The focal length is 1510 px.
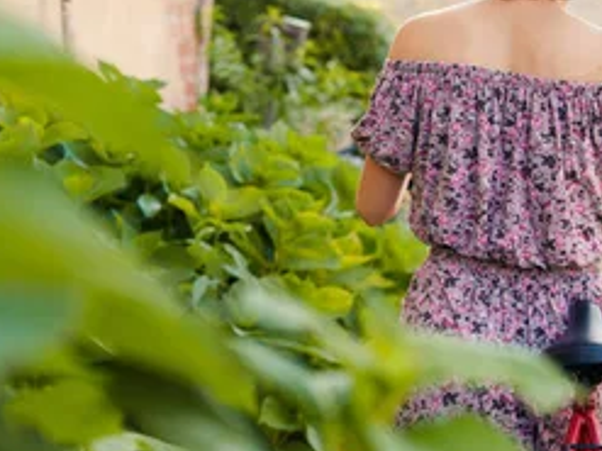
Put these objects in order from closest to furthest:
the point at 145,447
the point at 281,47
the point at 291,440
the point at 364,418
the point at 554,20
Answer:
the point at 364,418 → the point at 145,447 → the point at 291,440 → the point at 554,20 → the point at 281,47

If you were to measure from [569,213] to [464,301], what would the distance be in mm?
246

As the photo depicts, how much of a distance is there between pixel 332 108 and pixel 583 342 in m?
4.87

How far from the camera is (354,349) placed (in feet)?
1.72

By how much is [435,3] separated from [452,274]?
2111 centimetres

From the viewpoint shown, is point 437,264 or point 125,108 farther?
point 437,264

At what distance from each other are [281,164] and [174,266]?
0.77m

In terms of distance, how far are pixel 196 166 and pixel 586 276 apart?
0.83m

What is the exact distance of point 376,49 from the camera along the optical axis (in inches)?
412

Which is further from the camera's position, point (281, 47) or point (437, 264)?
point (281, 47)

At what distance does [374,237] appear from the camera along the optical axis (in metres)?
3.44

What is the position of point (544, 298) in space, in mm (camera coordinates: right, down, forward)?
(441, 132, 2737)

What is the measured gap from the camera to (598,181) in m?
2.69

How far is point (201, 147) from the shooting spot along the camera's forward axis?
3.48 m

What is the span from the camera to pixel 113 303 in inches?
15.2

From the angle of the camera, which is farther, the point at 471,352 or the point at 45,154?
the point at 45,154

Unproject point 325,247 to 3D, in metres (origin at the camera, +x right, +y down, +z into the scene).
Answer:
(0.05, 0.04, 2.81)

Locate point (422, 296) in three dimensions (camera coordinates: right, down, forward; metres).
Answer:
(0.23, 0.13, 2.82)

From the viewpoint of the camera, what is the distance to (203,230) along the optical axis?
272 centimetres

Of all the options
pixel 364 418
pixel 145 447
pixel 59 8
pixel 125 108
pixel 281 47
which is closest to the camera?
pixel 125 108

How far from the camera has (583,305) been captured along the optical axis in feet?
8.19

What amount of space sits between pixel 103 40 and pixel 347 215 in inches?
63.1

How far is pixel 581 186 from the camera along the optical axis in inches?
106
